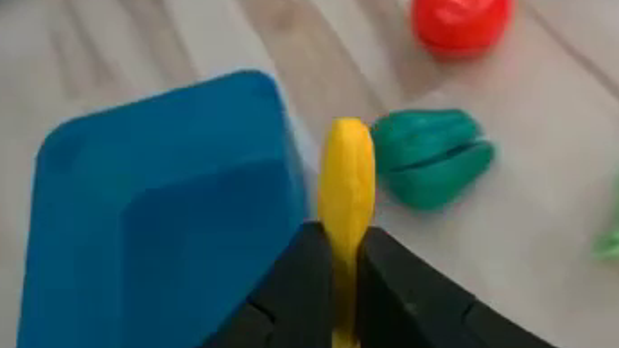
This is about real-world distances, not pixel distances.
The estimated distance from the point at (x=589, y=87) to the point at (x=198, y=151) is 0.206 m.
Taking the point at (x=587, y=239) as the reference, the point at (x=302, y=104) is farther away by 0.074 m.
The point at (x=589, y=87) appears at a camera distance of 0.298 m.
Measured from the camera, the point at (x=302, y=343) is 0.065 m away.
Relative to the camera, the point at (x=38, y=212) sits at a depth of 0.270 m.
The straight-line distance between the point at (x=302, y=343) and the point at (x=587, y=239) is 0.237 m.
